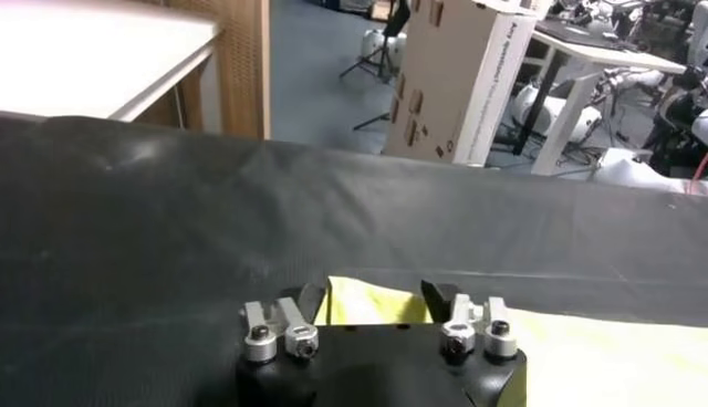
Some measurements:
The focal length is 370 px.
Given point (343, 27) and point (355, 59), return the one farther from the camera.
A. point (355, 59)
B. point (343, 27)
B. point (343, 27)

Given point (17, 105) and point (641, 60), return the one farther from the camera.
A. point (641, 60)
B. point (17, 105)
A. point (641, 60)

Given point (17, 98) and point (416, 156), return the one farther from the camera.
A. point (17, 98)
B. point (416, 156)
B. point (416, 156)

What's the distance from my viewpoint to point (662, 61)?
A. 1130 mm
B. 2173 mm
A. 1130 mm

